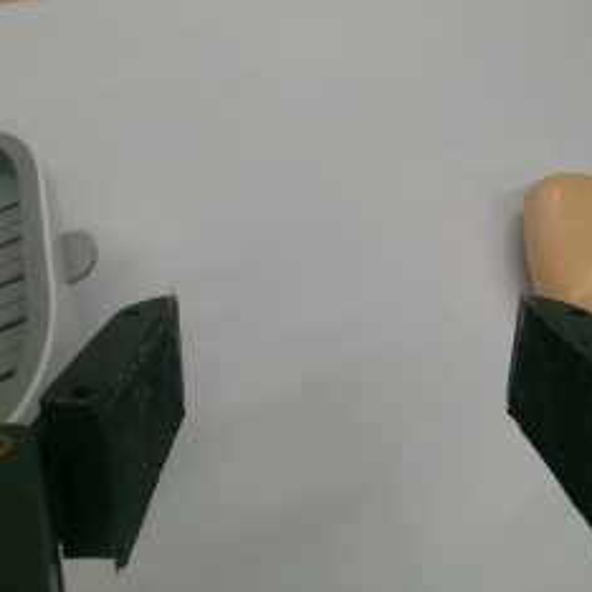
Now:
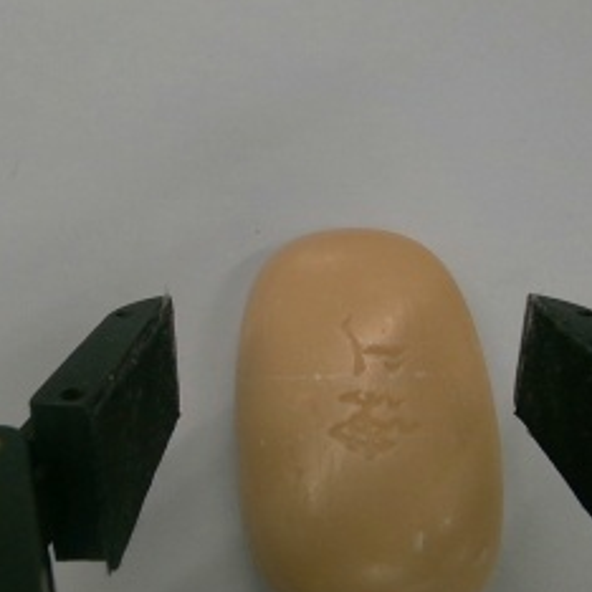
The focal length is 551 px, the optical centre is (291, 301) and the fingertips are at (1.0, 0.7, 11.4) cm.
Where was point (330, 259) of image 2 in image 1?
[558, 192]
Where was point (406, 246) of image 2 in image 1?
out of view
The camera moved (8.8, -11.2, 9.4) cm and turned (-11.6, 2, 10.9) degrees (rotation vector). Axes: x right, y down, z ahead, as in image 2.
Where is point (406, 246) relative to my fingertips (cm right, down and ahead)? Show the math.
In image 1: out of view, so can't triangulate
Depth: about 13.7 cm
Right of the camera = (x - centre x) * depth / focal length = (406 - 291) * 13.7 / 551 = 2.9 cm
Down from the camera = (y - centre y) * depth / focal length = (246 - 301) * 13.7 / 551 = -1.4 cm
From the fingertips = (right, down, depth) - fingertips = (2.9, -1.4, 13.7) - (1.0, 0.7, 11.4) = (1.9, -2.1, 2.3) cm
Between the fingers? no
